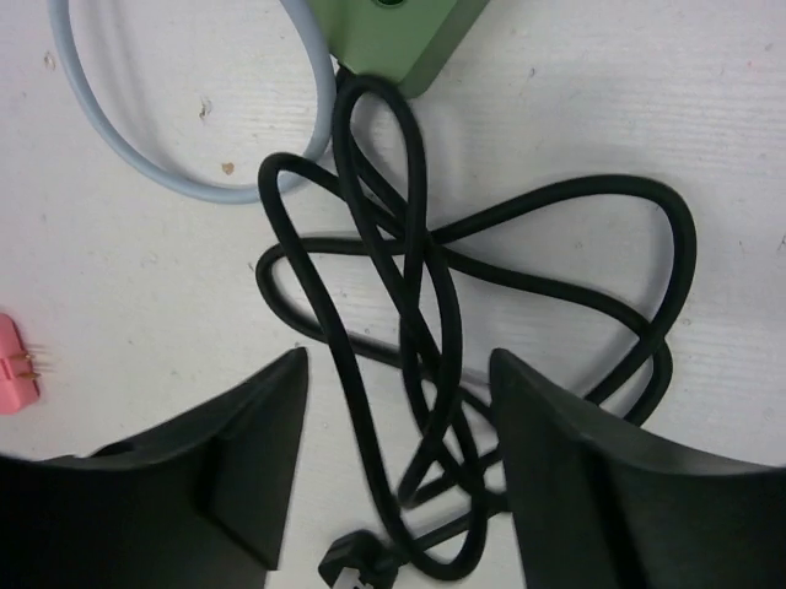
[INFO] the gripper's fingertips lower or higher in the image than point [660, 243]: lower
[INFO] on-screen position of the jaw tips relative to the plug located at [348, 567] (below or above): above
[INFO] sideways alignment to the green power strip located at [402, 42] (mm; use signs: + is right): +1
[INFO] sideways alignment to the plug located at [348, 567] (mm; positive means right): -28
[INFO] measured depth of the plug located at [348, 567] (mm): 257
